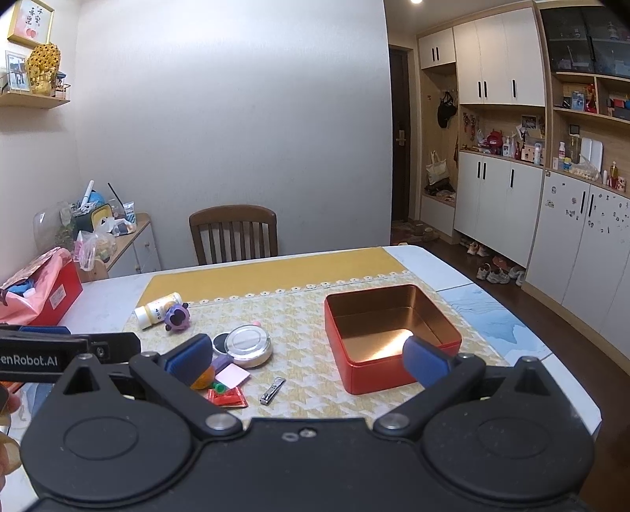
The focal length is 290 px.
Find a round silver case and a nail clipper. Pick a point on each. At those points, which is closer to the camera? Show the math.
Round silver case: at (247, 347), depth: about 44.4 cm
Nail clipper: at (272, 390), depth: about 39.6 cm
Compare the depths: 39.6 < 44.4
Closer to the camera: nail clipper
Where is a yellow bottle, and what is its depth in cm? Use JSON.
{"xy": [157, 309], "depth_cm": 54.2}
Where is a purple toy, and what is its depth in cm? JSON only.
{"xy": [177, 317], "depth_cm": 51.6}
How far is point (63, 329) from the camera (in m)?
0.170
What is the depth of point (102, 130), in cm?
105.4
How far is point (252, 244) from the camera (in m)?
1.391
